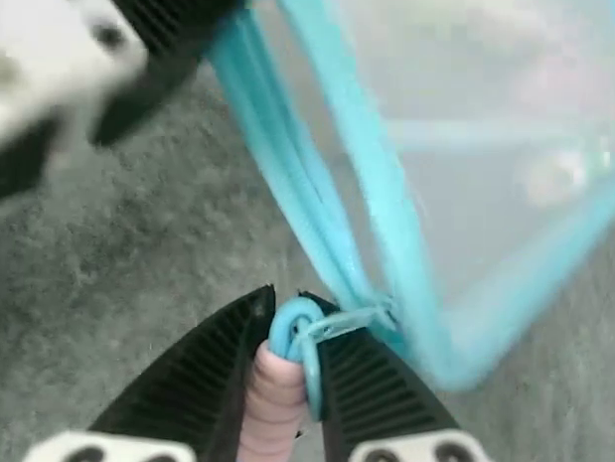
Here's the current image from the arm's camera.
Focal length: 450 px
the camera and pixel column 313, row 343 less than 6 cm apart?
No.

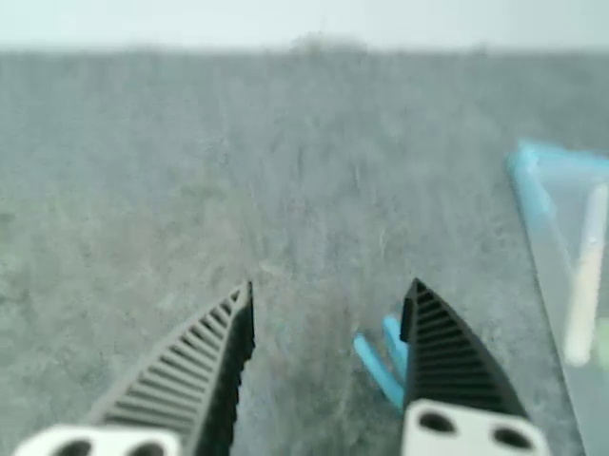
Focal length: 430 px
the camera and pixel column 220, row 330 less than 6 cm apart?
No.

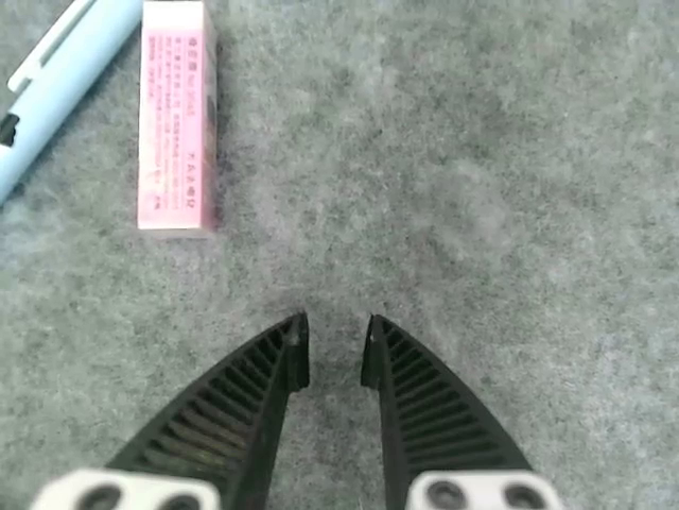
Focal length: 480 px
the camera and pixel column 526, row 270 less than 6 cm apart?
No.

